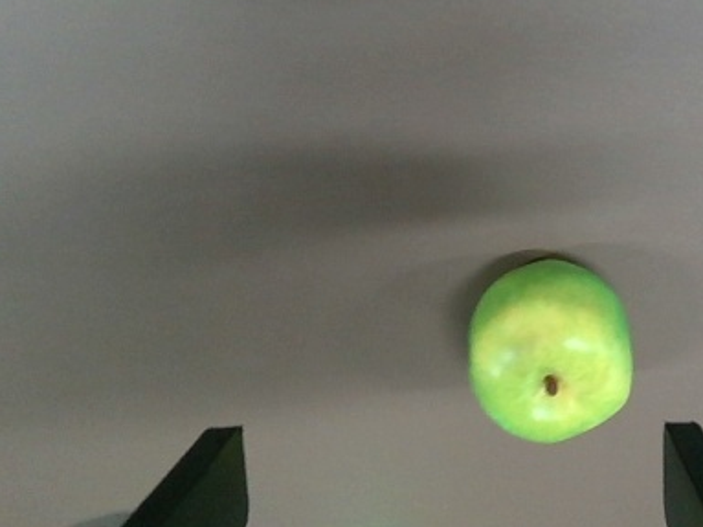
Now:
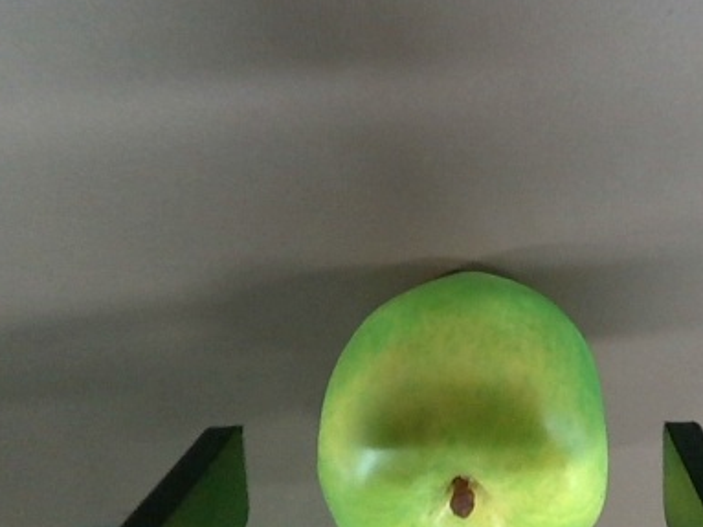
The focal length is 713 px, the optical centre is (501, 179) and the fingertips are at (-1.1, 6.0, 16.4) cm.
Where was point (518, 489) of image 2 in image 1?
[583, 381]
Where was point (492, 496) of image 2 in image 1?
[568, 384]
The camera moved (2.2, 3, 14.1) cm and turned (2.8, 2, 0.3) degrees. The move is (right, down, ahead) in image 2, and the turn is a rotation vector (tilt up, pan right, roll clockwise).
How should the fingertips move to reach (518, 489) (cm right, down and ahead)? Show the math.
In image 1: (583, 381)
Lens distortion: small
With the camera's turn undone = (583, 381) rotated by (-2.8, -2, -0.3) degrees = (560, 418)
Shift in y = 418 - 489 = -71 px
Pixels from centre = 418 - 179 = 239 px
Depth = (focal length * move down - pixels from centre * move ahead) / shift = (713 * 3 - 239 * 14.1) / (-71) = (2139 - 3369.9) / (-71) = -1230.9 / (-71) = 17.3 cm
Right of the camera = (x - centre x) * depth / focal length = (518 - 501) * 17.3 / 713 = 0.4 cm
Down from the camera = (y - centre y) * depth / focal length = (489 - 179) * 17.3 / 713 = 7.5 cm
Offset = (right, down, depth) - fingertips = (0.4, 7.5, 17.3) - (-1.1, 6.0, 16.4) = (1.5, 1.5, 0.9) cm
Would the fingertips close on that exact spot? maybe
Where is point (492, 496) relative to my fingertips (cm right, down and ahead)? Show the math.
In image 1: (568, 384)
Lens distortion: small
With the camera's turn undone = (568, 384) rotated by (-2.8, -2, -0.3) degrees = (545, 421)
Shift in y = 421 - 496 = -75 px
Pixels from centre = 421 - 179 = 242 px
Depth = (focal length * move down - pixels from centre * move ahead) / shift = (713 * 3 - 242 * 14.1) / (-75) = (2139 - 3412.2) / (-75) = -1273.2 / (-75) = 17.0 cm
Right of the camera = (x - centre x) * depth / focal length = (492 - 501) * 17.0 / 713 = -0.2 cm
Down from the camera = (y - centre y) * depth / focal length = (496 - 179) * 17.0 / 713 = 7.6 cm
Offset = (right, down, depth) - fingertips = (-0.2, 7.6, 17.0) - (-1.1, 6.0, 16.4) = (0.9, 1.6, 0.6) cm
Would the fingertips close on that exact spot? maybe
